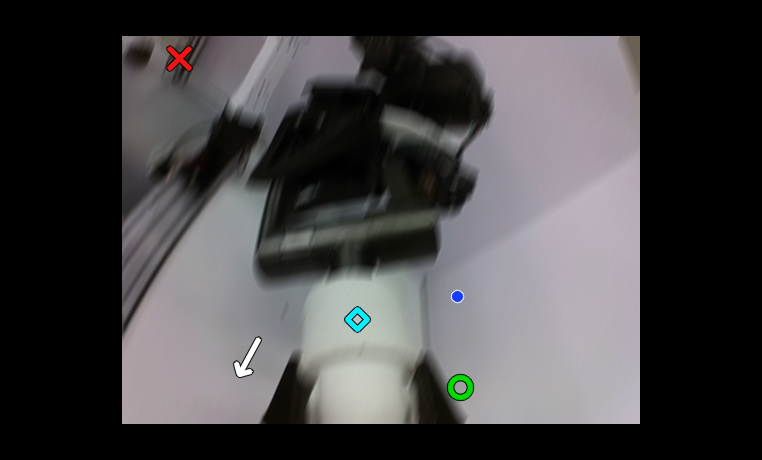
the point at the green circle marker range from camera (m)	0.676
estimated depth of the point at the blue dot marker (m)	0.891
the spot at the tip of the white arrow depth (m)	0.370
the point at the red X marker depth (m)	0.510
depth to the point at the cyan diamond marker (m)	0.081
